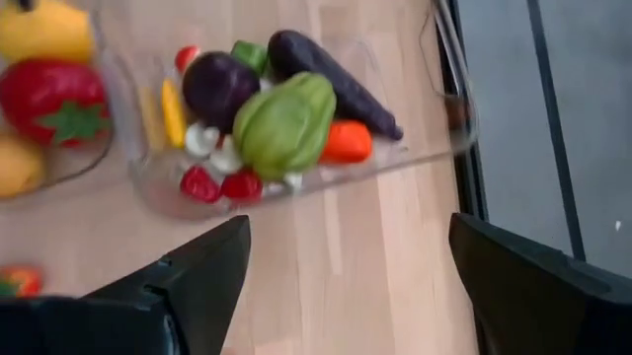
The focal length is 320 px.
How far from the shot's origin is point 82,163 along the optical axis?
27.8 cm

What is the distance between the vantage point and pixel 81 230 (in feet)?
0.90

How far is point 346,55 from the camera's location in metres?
0.36

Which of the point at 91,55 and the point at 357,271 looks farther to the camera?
the point at 357,271

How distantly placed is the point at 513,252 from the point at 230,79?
24.4 centimetres

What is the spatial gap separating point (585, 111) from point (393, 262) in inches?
71.07

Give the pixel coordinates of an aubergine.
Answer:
(333, 78)

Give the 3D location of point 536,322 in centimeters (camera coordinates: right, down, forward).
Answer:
(4.9, 3.2, 7.1)

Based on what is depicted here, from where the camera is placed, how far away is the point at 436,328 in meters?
0.35

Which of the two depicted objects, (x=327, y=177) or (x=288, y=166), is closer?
(x=288, y=166)

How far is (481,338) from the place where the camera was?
0.36 metres

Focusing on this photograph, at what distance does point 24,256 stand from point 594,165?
2066 mm

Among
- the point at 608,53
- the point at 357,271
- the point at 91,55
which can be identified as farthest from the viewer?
the point at 608,53

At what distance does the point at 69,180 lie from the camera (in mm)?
274

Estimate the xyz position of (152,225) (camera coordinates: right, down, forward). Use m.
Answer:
(-0.147, 0.042, 0.288)

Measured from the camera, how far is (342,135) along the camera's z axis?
306 millimetres

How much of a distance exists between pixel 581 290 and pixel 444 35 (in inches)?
15.58

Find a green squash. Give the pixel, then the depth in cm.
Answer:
(284, 125), 23.8 cm

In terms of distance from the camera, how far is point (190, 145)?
29.0 centimetres
